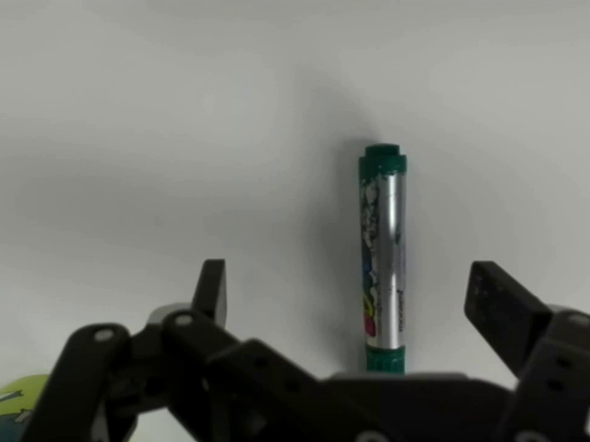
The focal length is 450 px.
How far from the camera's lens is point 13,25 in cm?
19.9

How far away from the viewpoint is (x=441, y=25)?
0.197 m

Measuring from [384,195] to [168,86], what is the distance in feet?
0.352

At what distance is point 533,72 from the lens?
0.653 ft

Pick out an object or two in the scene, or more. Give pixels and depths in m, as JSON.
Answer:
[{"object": "marker", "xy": [385, 258], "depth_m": 0.192}]

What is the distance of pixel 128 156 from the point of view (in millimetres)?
205

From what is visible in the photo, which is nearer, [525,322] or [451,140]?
[525,322]

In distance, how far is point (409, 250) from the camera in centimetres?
20.9

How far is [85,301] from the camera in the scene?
0.705 ft

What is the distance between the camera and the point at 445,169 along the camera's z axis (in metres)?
0.204

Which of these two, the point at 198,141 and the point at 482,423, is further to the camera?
the point at 198,141

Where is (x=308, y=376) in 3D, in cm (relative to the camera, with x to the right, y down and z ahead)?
(0.2, 3.1, 8.9)

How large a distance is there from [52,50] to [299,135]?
12.0 centimetres

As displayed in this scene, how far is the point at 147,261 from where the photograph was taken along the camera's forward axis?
0.695 feet

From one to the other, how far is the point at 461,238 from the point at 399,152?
5.1 centimetres

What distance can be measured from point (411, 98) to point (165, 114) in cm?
11.0

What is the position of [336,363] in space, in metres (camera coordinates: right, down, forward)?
(0.020, 0.068, 0.217)

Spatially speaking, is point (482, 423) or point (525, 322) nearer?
point (482, 423)
